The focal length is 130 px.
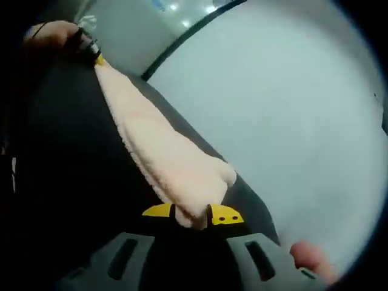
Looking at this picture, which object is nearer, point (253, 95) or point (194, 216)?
point (194, 216)

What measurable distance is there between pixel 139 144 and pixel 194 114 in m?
0.634

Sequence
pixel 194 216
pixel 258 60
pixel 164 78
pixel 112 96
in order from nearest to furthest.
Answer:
pixel 194 216 → pixel 112 96 → pixel 258 60 → pixel 164 78

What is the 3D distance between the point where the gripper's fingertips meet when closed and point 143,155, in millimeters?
89

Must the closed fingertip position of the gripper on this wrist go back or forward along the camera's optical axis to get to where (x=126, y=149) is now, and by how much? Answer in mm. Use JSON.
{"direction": "forward", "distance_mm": 27}

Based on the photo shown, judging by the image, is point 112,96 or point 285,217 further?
point 285,217

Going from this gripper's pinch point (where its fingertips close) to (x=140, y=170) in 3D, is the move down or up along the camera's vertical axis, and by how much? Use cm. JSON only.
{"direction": "up", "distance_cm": 2.4}

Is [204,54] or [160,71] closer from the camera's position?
[204,54]

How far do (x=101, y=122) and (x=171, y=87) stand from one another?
801 millimetres

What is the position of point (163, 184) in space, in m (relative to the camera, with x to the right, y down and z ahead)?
(-0.034, 0.044, 0.137)

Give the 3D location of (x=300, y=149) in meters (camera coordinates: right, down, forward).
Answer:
(0.542, 0.023, 0.486)

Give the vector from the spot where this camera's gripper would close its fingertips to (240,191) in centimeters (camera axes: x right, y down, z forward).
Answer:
(15.2, 10.5, 28.1)

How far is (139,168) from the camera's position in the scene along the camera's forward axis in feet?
0.486

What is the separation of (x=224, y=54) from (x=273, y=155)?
2.312 ft

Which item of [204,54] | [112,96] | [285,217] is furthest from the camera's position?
[204,54]

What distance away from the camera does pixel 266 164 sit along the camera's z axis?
567mm

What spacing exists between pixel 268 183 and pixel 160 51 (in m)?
1.199

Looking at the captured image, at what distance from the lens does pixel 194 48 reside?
0.789 metres

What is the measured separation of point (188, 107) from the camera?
778mm

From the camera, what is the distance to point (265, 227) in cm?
29.4

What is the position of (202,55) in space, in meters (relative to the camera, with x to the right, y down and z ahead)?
(0.060, -0.647, 0.757)

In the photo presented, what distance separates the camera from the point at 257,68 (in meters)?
0.595

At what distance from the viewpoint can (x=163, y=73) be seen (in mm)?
901

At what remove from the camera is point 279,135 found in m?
0.543

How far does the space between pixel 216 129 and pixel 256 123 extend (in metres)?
0.222

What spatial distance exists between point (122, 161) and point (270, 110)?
2.231ft

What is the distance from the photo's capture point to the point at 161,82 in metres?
0.894
